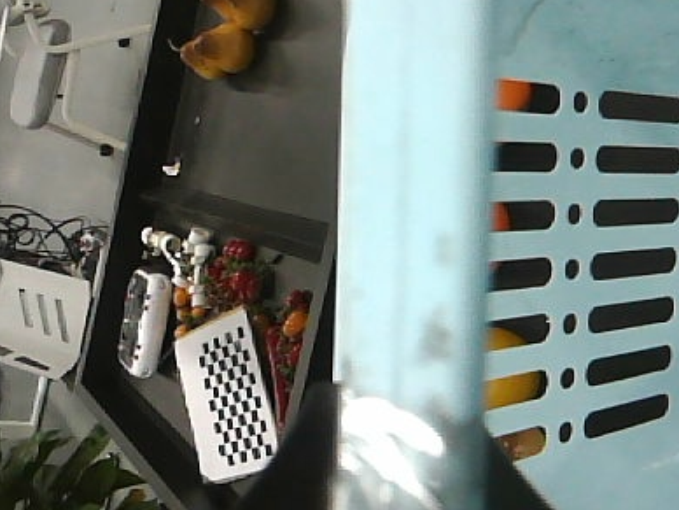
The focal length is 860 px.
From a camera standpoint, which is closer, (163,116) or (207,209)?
(207,209)

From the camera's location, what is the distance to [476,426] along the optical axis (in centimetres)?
8.3

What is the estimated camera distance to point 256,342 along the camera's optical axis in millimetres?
1130

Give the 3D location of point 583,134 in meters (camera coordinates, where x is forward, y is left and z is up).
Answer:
(0.263, -0.075, 0.037)

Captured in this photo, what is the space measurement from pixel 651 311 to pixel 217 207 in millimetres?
1054

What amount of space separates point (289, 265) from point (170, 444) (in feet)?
1.243

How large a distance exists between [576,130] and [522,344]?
2.65 inches

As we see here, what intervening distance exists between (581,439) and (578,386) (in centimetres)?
1.8

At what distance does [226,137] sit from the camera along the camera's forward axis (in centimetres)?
135.1

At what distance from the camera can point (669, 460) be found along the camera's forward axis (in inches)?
11.53

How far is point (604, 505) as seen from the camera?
0.273 meters

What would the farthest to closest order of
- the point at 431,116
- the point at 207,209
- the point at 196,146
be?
the point at 196,146
the point at 207,209
the point at 431,116

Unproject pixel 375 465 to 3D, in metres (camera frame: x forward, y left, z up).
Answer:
(0.083, -0.003, -0.020)

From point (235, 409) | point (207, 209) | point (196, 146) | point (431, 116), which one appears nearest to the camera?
point (431, 116)

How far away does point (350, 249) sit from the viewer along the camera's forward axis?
85mm

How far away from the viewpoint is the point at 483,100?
7.9cm

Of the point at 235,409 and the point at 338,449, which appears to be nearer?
the point at 338,449

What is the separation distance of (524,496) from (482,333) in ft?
0.058

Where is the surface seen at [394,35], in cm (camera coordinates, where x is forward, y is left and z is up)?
(8.0, -0.5, 2.1)

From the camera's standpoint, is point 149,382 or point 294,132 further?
point 149,382

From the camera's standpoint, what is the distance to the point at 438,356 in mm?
82

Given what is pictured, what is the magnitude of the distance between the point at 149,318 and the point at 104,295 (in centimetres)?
15.0

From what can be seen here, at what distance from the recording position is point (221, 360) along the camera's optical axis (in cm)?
118.5
